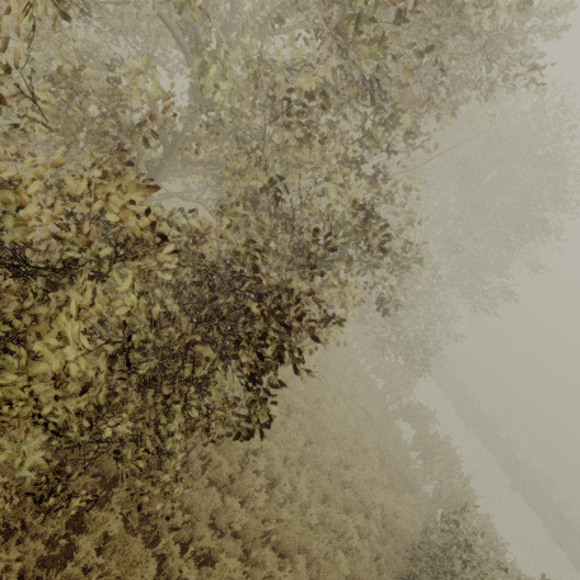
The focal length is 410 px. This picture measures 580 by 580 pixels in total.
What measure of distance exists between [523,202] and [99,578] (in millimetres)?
18776

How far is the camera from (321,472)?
1310cm

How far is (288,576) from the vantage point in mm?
8626

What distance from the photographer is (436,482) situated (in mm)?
20484

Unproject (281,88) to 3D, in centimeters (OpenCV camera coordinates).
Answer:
(-9, -249, 496)

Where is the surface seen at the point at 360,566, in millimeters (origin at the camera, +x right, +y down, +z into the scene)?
(1835, 7022, 10493)

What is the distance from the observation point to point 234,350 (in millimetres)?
3979

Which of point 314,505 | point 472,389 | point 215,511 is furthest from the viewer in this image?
point 472,389

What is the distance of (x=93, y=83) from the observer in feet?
19.1

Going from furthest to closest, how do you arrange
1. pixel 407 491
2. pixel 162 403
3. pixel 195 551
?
pixel 407 491 > pixel 195 551 > pixel 162 403

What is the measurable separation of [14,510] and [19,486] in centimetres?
55

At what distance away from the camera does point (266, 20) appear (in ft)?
22.8

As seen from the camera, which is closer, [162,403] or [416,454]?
[162,403]

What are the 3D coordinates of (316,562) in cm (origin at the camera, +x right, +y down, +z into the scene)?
(65, 638, 971)

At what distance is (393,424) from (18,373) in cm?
1946

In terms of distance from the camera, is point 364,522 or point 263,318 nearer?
point 263,318

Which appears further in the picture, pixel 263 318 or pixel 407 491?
pixel 407 491

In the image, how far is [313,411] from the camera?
14.6 meters

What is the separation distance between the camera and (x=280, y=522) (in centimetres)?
1028

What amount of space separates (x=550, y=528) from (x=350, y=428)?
87.2 ft

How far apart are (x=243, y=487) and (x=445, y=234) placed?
17.4 meters
